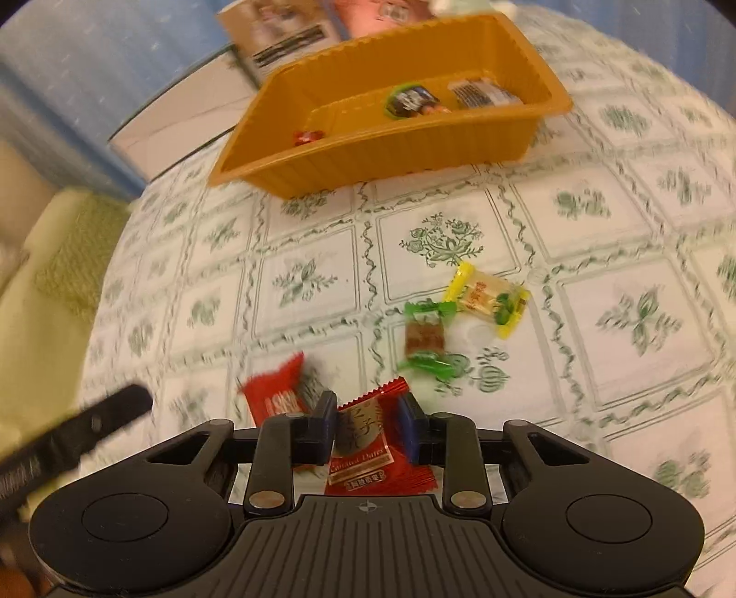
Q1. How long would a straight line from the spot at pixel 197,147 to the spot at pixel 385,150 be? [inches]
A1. The distance is about 16.0 inches.

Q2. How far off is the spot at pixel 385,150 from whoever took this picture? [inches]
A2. Maybe 8.4 inches.

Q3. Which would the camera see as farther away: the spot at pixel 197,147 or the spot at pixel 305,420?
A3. The spot at pixel 197,147 lies farther out.

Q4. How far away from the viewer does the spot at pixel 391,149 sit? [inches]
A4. I'd estimate 8.4 inches.

